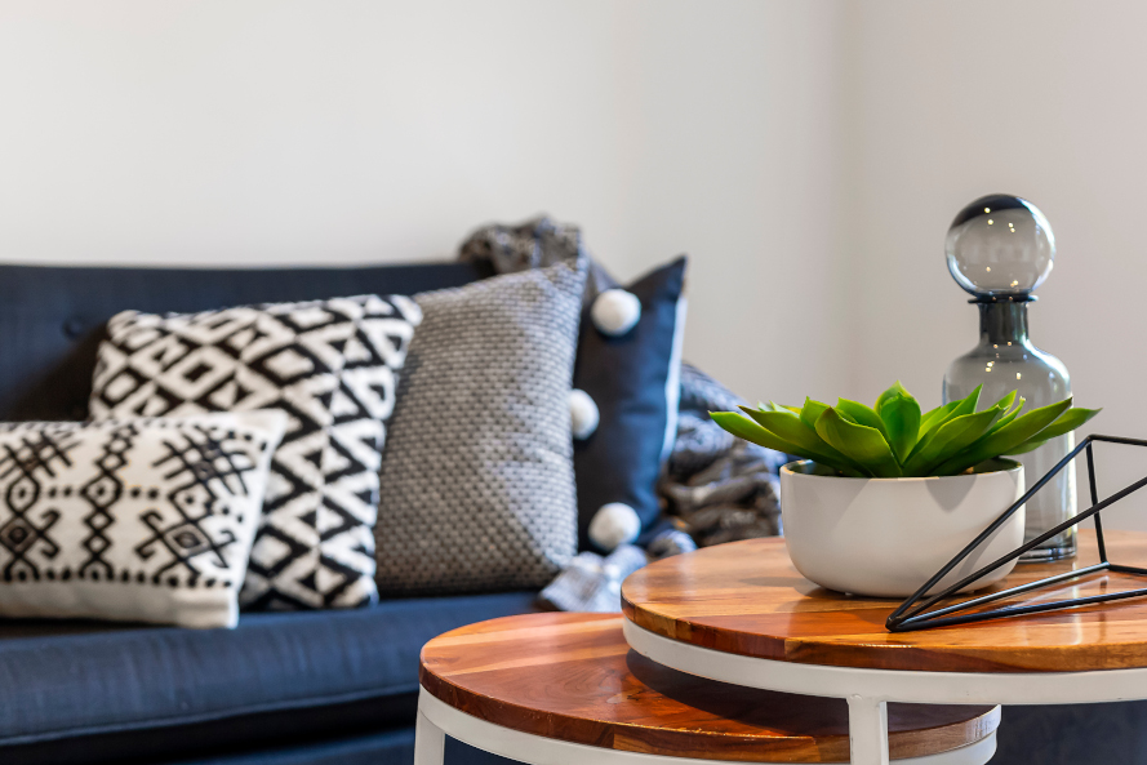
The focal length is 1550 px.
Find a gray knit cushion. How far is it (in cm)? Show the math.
Location: (484, 440)
Opposite edges: (450, 592), (520, 272)
Span in the image = √((520 − 450)² + (592 − 272)²) = 328 px
Physical span ≈ 45.3 cm
Depth = focal length × physical span / span in the image = 1550 × 45.3 / 328 = 214.1 cm
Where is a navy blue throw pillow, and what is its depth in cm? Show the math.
Location: (630, 400)
Opposite edges: (594, 547), (658, 268)
Span in the image = √((658 − 594)² + (547 − 268)²) = 286 px
Physical span ≈ 42.6 cm
Depth = focal length × physical span / span in the image = 1550 × 42.6 / 286 = 230.9 cm
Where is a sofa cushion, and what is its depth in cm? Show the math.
Location: (316, 405)
Opposite edges: (208, 312), (376, 596)
Span in the image = √((376 − 208)² + (596 − 312)²) = 330 px
Physical span ≈ 44.2 cm
Depth = focal length × physical span / span in the image = 1550 × 44.2 / 330 = 207.6 cm
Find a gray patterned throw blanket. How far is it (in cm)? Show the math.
Location: (694, 466)
Opposite edges: (532, 222), (706, 543)
Span in the image = √((706 − 532)² + (543 − 222)²) = 365 px
Physical span ≈ 54.0 cm
Depth = focal length × physical span / span in the image = 1550 × 54.0 / 365 = 229.3 cm
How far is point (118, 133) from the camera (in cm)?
245.0
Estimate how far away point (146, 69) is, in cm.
246.9
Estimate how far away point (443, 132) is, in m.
2.746
